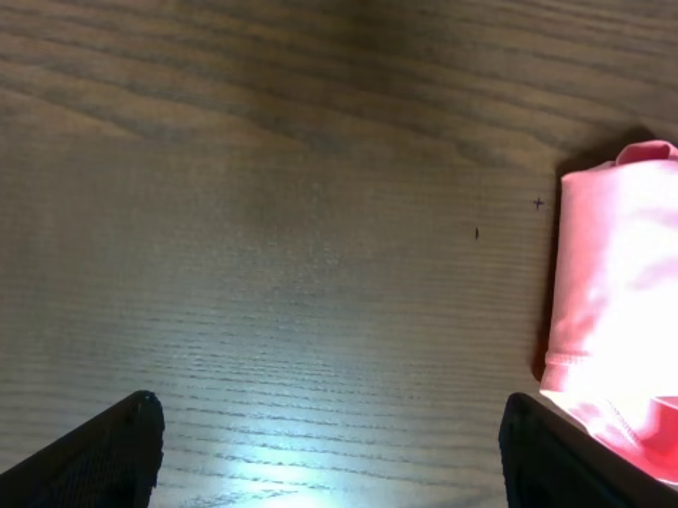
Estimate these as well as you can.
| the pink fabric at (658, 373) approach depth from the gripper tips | 5 in |
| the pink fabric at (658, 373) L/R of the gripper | right |
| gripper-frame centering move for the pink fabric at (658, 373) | 7 in right, 3 in down |
